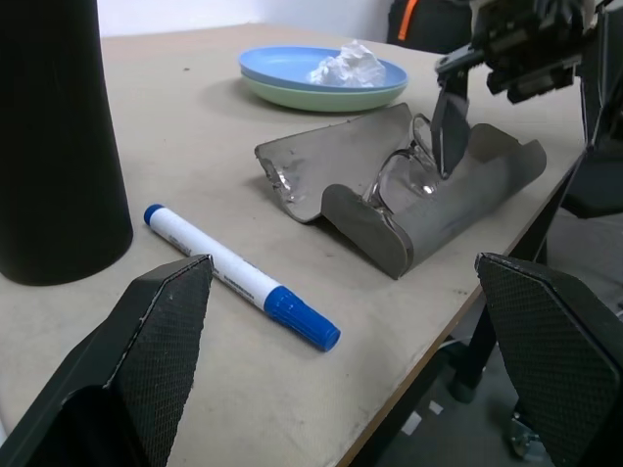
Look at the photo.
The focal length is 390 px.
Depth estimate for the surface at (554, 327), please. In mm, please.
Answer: 69
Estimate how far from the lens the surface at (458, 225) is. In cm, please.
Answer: 19.7
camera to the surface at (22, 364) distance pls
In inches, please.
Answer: 5.3
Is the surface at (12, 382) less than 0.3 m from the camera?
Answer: yep
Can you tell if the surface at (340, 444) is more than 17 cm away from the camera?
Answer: nope
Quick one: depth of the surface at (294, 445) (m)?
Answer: 0.114
